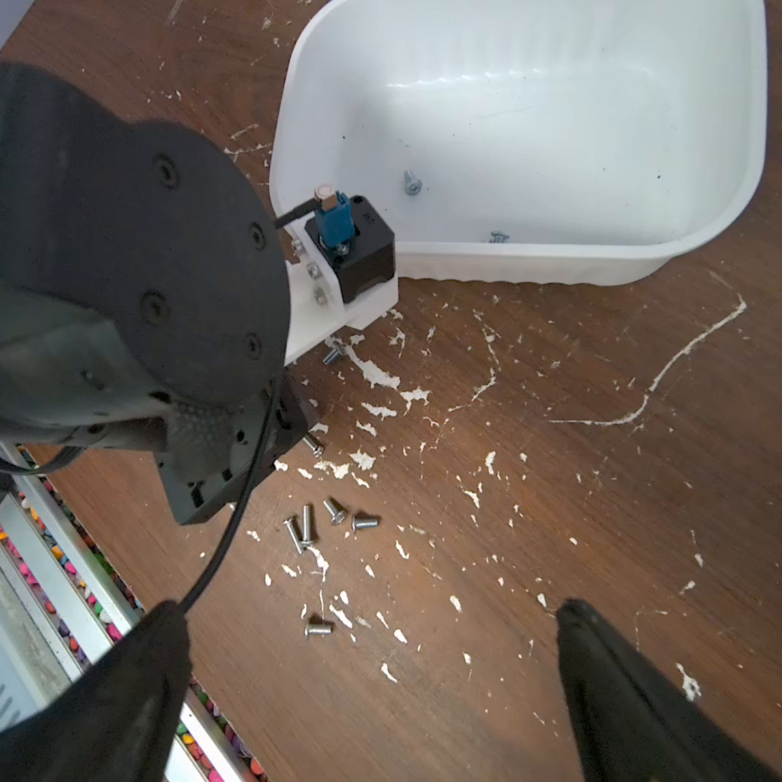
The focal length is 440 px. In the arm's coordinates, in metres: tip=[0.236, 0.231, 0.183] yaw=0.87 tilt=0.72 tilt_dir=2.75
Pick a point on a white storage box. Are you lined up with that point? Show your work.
White storage box: pixel (570, 120)
Spot straight below the gripper: (443, 536)
Gap right in the picture ≈ 0.088 m
Gap up in the picture ≈ 0.242 m
Picture right, in the arm's axes = (cos(yaw), sin(yaw)) = (cos(0.87), sin(0.87)) = (0.645, 0.764)
Picture up, in the arm's axes = (-sin(yaw), cos(yaw)) = (-0.764, 0.645)
Move = gap right × picture right + gap up × picture up = 0.088 × (0.645, 0.764) + 0.242 × (-0.764, 0.645) = (-0.128, 0.223) m
Goal = tip + move = (0.236, 0.231) + (-0.128, 0.223) = (0.108, 0.454) m
Distance to move = √((-0.128)² + 0.223²) = 0.257 m
Lined up (within 0.02 m)? 0.257 ≥ 0.02, so no
